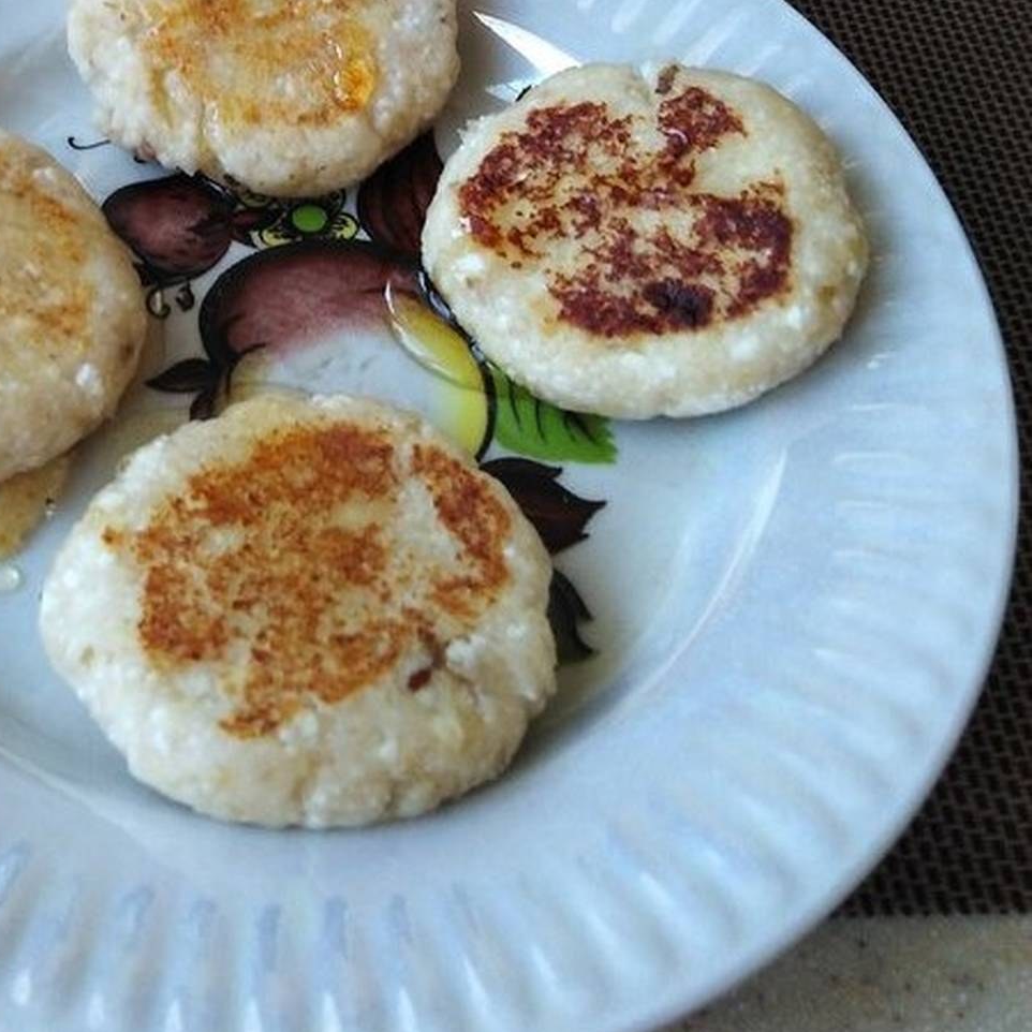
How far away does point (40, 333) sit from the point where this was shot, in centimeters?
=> Around 33.9 centimeters.
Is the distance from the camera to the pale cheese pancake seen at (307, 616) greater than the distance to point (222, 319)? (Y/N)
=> N
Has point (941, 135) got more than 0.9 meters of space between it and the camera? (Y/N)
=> N
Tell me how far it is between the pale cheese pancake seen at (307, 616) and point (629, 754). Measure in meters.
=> Best guess: 0.048 meters.
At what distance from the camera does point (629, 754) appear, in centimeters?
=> The camera is 31.3 centimeters from point (629, 754).
